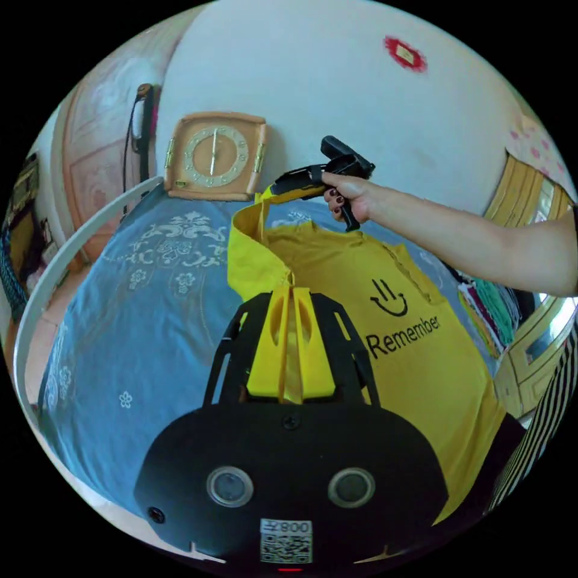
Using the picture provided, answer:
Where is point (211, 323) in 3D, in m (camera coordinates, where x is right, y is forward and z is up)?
(-0.176, 0.345, -0.067)

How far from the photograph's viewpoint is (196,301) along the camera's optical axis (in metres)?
0.371

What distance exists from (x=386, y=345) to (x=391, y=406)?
16.6cm

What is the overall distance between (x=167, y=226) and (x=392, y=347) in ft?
2.928

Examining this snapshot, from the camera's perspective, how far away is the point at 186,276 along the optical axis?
41.1cm

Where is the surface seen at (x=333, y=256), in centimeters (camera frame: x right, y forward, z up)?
(16.9, 63.8, 14.3)

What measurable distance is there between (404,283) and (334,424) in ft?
2.626

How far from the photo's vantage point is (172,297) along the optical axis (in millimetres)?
356

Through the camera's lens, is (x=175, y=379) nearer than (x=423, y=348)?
Yes

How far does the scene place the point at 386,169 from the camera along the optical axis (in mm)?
924

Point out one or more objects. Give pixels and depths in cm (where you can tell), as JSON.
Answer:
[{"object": "white rail", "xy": [54, 271]}, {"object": "blue bedspread", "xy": [138, 313]}, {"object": "wooden clock", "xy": [215, 155], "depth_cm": 67.4}, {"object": "yellow short-sleeve shirt", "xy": [391, 337], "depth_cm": 43.4}]

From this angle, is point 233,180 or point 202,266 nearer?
point 202,266

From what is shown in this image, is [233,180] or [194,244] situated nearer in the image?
[194,244]

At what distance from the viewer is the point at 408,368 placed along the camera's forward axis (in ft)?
1.223

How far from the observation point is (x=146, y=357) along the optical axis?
24.8 centimetres

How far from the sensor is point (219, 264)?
1.547 feet

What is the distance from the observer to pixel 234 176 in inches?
29.85

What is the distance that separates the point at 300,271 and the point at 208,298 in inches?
11.28
